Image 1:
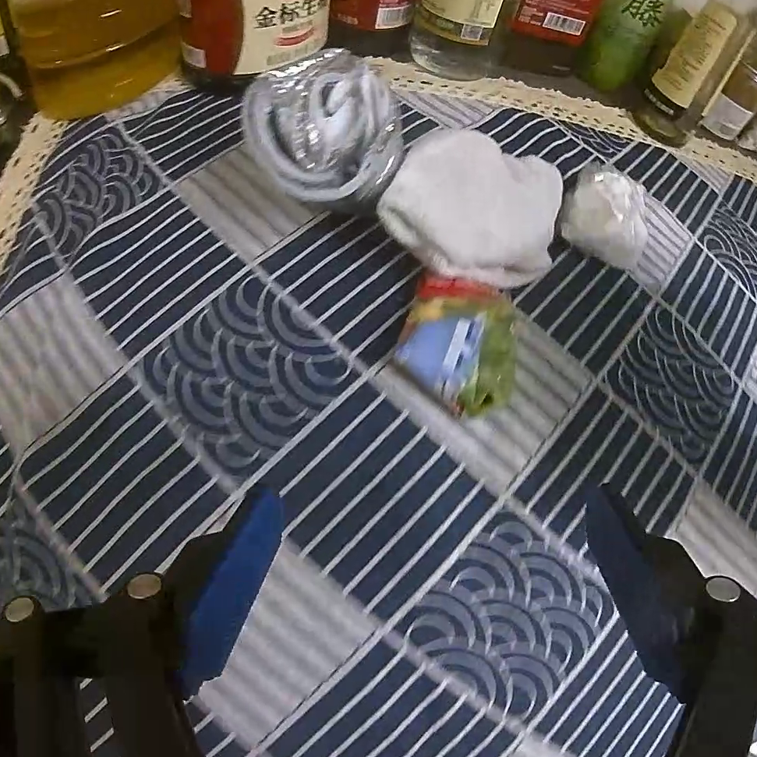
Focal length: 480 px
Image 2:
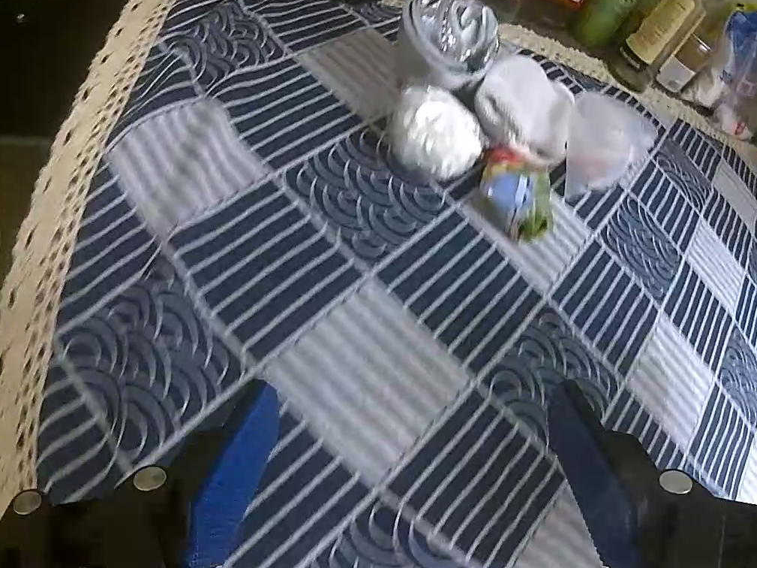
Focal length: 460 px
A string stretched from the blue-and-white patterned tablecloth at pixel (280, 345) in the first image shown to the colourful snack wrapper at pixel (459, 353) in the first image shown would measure 7.6 cm.
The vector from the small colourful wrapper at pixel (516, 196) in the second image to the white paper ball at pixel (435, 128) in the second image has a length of 6.2 cm.
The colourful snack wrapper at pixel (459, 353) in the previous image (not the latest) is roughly 4.8 cm across.
